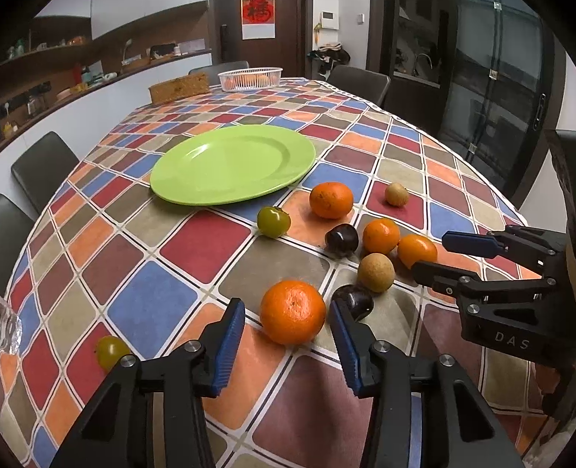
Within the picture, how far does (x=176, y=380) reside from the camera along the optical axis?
54 millimetres

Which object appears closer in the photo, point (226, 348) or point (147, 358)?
point (226, 348)

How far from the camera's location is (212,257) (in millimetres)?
186

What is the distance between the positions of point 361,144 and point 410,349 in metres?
0.33

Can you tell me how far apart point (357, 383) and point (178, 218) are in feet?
0.73

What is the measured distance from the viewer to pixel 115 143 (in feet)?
1.47

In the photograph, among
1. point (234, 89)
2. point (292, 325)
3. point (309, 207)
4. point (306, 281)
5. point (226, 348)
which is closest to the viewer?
point (226, 348)

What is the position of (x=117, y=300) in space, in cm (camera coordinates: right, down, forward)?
(-14.9, 5.6, 15.1)

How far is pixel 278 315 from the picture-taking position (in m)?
0.12

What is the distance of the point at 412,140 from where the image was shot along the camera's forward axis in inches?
15.76

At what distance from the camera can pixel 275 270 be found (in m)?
0.18

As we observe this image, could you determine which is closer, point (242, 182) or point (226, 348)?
point (226, 348)

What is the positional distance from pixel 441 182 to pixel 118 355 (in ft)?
1.39

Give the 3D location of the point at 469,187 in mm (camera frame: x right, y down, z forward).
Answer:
(303, -82, 286)

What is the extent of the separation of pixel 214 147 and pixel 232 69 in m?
1.10

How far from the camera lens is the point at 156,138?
1.347 ft

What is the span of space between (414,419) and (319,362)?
80mm

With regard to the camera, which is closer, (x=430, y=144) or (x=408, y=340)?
(x=408, y=340)

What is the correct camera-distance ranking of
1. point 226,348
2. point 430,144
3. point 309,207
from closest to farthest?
1. point 226,348
2. point 309,207
3. point 430,144

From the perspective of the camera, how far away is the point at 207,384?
5.8 centimetres

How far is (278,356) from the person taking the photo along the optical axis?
5.09 inches

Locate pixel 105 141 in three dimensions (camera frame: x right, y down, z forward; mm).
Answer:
(-558, -295, 489)
